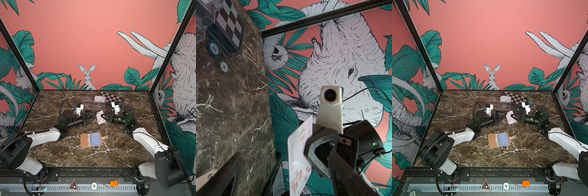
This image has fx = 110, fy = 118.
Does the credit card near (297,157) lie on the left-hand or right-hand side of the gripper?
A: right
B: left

A

